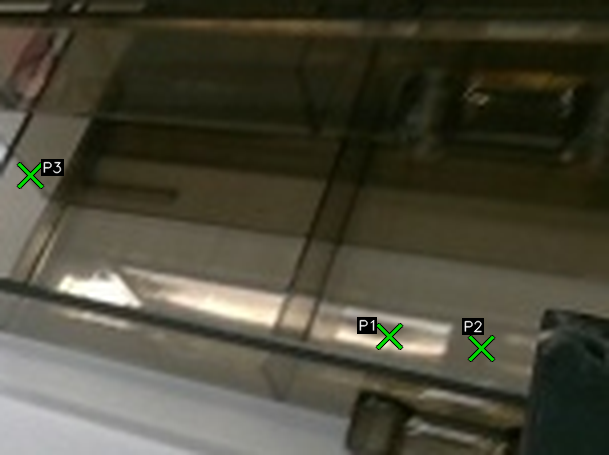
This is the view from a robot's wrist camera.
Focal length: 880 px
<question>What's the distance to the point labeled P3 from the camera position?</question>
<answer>20.3 cm.</answer>
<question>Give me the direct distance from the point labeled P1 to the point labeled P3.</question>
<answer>9.1 cm.</answer>
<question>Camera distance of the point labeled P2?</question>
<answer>18.1 cm.</answer>
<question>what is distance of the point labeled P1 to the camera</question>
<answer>18.6 cm.</answer>
